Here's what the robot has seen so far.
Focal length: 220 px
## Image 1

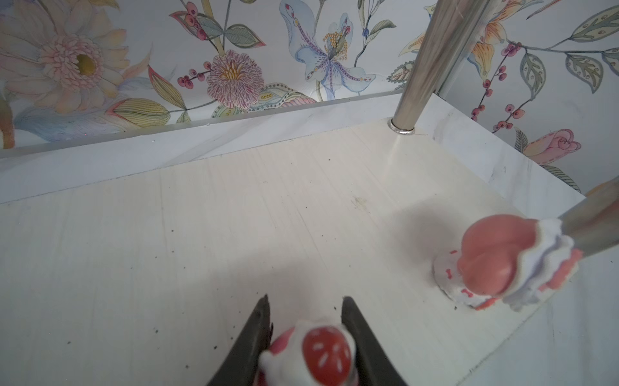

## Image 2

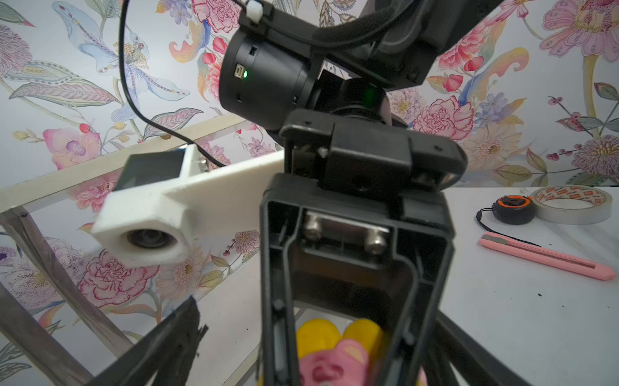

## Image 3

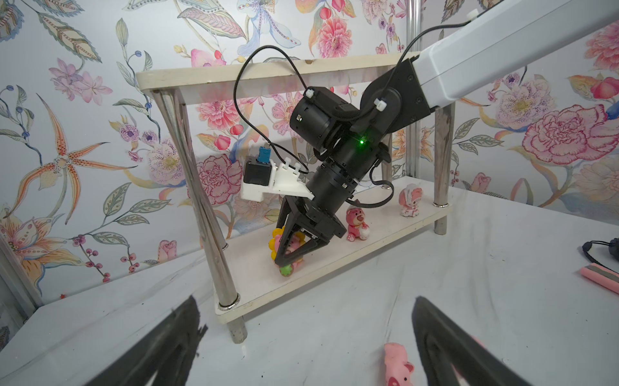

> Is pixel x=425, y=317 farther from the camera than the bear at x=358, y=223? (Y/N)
N
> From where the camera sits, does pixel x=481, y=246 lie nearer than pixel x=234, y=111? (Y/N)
Y
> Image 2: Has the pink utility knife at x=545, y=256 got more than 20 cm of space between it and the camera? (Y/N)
Y
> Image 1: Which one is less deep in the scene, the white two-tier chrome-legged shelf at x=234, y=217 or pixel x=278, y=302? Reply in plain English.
That would be pixel x=278, y=302.
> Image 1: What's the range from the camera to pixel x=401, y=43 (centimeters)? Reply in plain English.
Pixel x=401, y=43 sits about 44.4 cm away.
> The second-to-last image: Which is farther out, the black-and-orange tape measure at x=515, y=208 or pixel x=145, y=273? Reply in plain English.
Pixel x=145, y=273 sits farther back.
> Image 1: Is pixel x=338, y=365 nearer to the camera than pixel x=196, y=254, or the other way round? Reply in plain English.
Closer: pixel x=338, y=365
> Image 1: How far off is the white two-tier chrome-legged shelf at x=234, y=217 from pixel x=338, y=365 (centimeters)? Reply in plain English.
Roughly 11.3 cm in a straight line.
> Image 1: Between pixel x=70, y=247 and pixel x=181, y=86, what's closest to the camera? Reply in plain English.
Pixel x=70, y=247.
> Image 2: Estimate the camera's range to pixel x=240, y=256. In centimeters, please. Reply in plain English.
Roughly 69.6 cm from the viewpoint.
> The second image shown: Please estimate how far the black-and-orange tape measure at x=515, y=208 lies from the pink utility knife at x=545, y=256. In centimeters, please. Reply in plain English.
It comes to 10.0 cm.
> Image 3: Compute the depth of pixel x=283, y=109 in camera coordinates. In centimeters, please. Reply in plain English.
Looks like 67.5 cm.
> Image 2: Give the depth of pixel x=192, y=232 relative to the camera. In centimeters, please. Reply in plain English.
The camera is 11.2 cm from pixel x=192, y=232.
